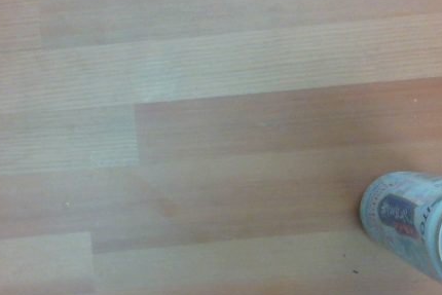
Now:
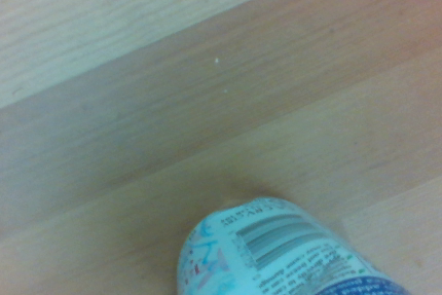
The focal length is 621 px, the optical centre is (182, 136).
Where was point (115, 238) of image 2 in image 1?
[333, 171]
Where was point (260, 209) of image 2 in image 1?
[421, 174]
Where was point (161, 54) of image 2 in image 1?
[388, 89]
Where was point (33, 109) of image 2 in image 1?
[316, 94]
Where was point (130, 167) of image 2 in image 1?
[353, 138]
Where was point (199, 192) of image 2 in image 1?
[384, 163]
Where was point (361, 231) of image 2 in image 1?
out of view
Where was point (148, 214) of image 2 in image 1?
[354, 165]
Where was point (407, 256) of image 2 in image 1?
out of view
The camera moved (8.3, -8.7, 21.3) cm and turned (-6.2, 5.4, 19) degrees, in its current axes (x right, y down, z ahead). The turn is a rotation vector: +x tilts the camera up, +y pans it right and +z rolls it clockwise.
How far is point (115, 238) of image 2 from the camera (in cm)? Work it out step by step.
Same point in image 1: (333, 171)
Lens distortion: small
With the camera's turn undone = (333, 171) rotated by (6.2, -5.4, -19) degrees = (266, 64)
Disparity in y = 64 - 238 = -174 px
Pixels from centre = 64 - 136 = -72 px
Depth = (focal length · move down - pixels from centre · move ahead) / disparity = (621 · (-8.7) - (-72) · 21.3) / (-174) = (-5402.7 - (-1533.6)) / (-174) = -3869.1 / (-174) = 22.2 cm
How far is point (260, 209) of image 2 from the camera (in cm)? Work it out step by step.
Same point in image 1: (421, 174)
Lens distortion: small
With the camera's turn undone = (421, 174) rotated by (6.2, -5.4, -19) degrees = (347, 39)
Disparity in y = 39 - 209 = -170 px
Pixels from centre = 39 - 136 = -97 px
Depth = (focal length · move down - pixels from centre · move ahead) / disparity = (621 · (-8.7) - (-97) · 21.3) / (-170) = (-5402.7 - (-2066.1)) / (-170) = -3336.6 / (-170) = 19.6 cm
